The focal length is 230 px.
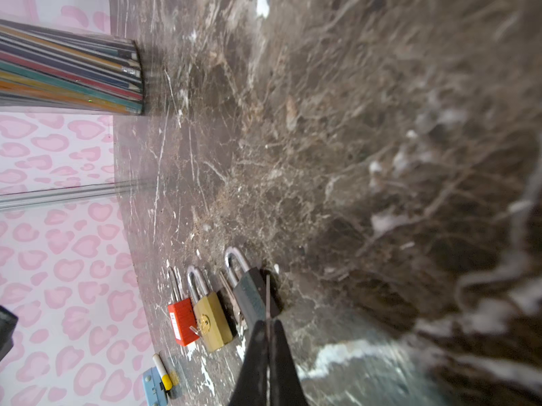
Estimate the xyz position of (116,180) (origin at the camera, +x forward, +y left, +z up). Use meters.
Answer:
(0.696, 0.480, 0.066)

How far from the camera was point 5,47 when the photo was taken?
20.2cm

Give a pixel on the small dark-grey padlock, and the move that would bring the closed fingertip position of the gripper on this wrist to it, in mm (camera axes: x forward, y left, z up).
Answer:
(248, 293), offset (39, 10, 1)

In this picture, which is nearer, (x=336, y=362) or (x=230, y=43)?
(x=336, y=362)

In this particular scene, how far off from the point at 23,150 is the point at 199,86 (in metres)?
0.70

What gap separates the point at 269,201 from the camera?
12.1 centimetres

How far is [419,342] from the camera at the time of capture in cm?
7.4

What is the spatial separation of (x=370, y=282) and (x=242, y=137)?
0.10 meters

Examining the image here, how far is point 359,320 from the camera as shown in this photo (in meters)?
0.09

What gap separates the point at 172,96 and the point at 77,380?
0.82 m

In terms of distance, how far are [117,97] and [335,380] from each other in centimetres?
33.1

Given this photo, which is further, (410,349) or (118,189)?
(118,189)

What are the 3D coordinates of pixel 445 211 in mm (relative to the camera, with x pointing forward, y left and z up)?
(63, -47, -2)

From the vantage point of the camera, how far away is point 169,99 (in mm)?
214

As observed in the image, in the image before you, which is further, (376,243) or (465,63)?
(376,243)

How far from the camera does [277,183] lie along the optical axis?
0.11 meters

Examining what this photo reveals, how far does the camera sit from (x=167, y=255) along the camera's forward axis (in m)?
0.33

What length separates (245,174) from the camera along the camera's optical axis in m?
0.14
